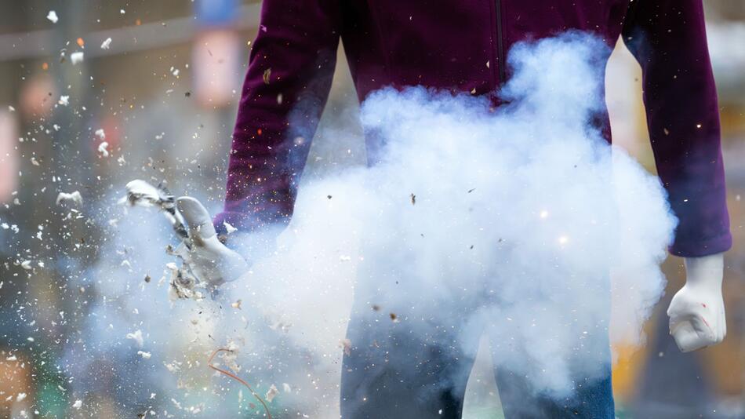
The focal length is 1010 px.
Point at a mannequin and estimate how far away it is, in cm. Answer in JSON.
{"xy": [682, 310], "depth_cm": 155.4}
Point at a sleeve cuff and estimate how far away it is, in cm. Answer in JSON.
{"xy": [702, 246], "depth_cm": 154.5}
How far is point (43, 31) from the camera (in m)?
1.808
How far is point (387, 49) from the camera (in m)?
1.474
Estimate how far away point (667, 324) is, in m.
1.610
